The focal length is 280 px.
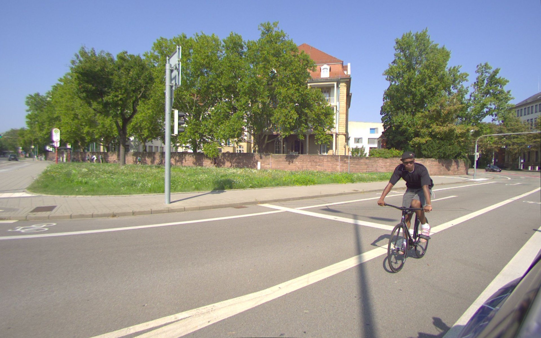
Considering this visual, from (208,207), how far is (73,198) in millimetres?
4750

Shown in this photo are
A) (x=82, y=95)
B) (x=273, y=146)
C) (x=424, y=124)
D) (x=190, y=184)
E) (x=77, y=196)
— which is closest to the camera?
(x=77, y=196)

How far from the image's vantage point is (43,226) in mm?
6621

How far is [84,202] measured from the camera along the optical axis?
9156 millimetres

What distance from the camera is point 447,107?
38625mm

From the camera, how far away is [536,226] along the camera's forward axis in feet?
22.8

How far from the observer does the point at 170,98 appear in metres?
9.57

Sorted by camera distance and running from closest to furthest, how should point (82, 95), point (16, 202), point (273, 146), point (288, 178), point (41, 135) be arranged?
point (16, 202) → point (288, 178) → point (82, 95) → point (273, 146) → point (41, 135)

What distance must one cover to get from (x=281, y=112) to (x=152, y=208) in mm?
26717

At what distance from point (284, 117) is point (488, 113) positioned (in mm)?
28670

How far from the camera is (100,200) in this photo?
955 centimetres

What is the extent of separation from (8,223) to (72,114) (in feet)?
162

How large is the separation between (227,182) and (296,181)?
4866mm

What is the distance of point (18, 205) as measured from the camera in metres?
8.54

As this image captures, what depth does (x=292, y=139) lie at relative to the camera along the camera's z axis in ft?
167

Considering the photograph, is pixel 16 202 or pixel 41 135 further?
pixel 41 135

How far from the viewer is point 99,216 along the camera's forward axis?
787cm

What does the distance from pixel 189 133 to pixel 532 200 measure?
34859 millimetres

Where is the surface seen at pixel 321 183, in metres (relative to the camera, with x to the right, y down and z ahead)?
(3.51, 1.12, 17.96)

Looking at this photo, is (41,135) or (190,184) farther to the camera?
(41,135)

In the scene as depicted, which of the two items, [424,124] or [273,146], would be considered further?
[273,146]

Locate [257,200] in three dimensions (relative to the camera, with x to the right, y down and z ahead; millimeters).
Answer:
(-373, 1293, 10911)

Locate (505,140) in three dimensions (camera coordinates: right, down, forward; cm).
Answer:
(6804, -680, 7984)
